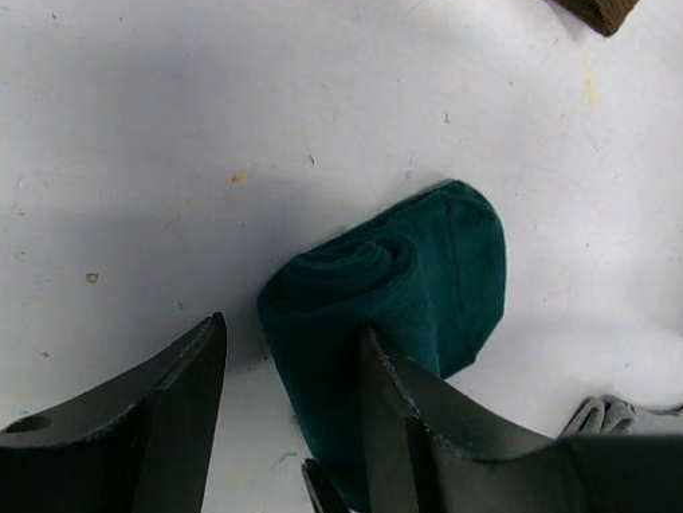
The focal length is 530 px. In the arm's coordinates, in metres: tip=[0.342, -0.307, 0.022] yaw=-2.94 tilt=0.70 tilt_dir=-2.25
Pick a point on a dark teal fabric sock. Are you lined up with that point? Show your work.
Dark teal fabric sock: pixel (416, 271)
Spot straight below the gripper: (288, 330)
Offset right in the picture ≈ 0.037 m
Offset up in the picture ≈ 0.014 m
Picture right, in the arm's axes = (cos(yaw), sin(yaw)) = (cos(-2.94), sin(-2.94)) = (-0.980, -0.200)
Picture up, in the arm's axes = (-sin(yaw), cos(yaw)) = (0.200, -0.980)
Move = offset right × picture right + offset up × picture up = 0.037 × (-0.980, -0.200) + 0.014 × (0.200, -0.980) = (-0.033, -0.021) m
New position = tip + move = (0.342, -0.307) + (-0.033, -0.021) = (0.309, -0.328) m
Distance to move = √((-0.033)² + (-0.021)²) = 0.039 m
Lined up (within 0.02 m)? 0.039 ≥ 0.02, so no
